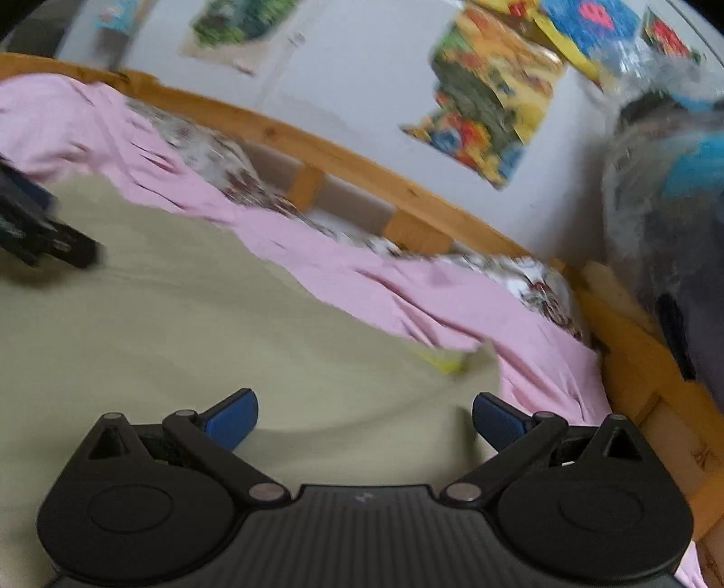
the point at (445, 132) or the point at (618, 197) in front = the point at (618, 197)
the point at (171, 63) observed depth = 54.5cm
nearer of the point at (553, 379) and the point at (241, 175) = the point at (553, 379)
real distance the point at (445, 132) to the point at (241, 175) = 39.9cm
